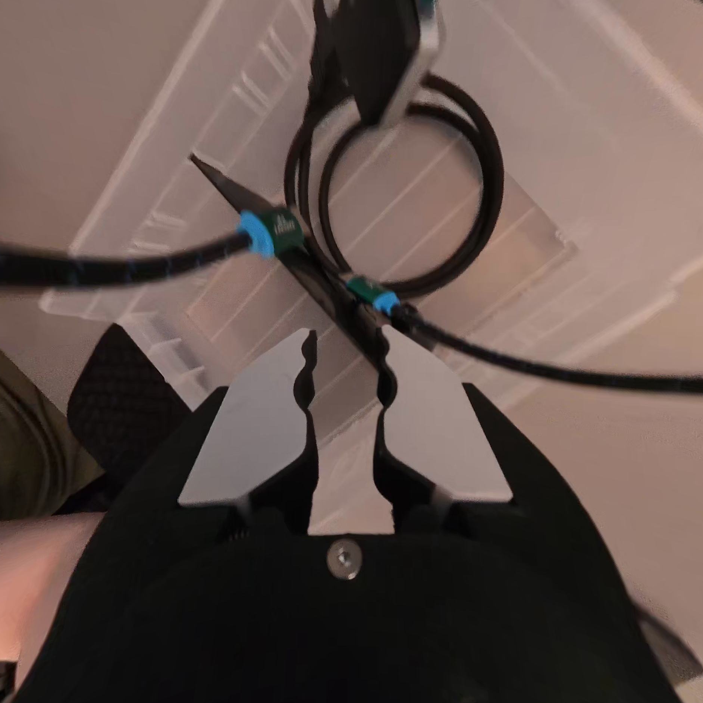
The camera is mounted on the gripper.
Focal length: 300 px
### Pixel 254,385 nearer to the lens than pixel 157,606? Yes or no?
no

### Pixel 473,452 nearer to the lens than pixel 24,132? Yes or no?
yes

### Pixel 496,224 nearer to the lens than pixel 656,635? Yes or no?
yes

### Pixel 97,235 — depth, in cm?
17.4 centimetres

